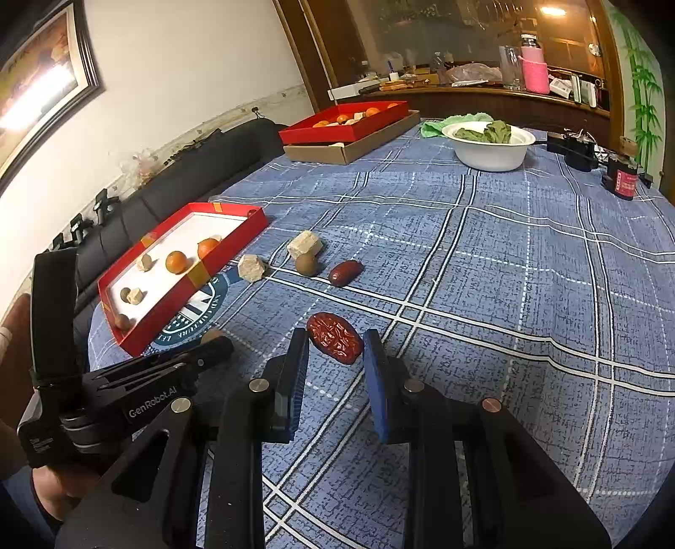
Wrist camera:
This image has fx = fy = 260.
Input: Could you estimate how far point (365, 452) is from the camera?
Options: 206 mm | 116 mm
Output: 116 mm
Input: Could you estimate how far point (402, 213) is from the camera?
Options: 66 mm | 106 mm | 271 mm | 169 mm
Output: 271 mm
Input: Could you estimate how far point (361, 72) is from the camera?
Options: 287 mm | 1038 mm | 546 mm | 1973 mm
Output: 1038 mm
